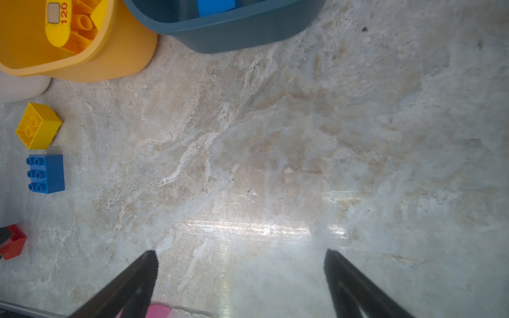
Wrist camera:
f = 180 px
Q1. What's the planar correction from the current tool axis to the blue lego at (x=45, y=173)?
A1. It's 25.5 centimeters left and 3.4 centimeters down in the gripper's frame.

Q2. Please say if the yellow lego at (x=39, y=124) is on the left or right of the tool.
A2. Left, that's it.

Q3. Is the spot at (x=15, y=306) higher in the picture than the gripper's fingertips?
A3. No.

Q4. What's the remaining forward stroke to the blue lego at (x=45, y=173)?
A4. Around 14.2 centimeters to go.

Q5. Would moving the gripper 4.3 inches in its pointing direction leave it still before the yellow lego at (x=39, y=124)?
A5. Yes

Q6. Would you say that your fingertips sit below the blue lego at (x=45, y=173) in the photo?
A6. Yes.

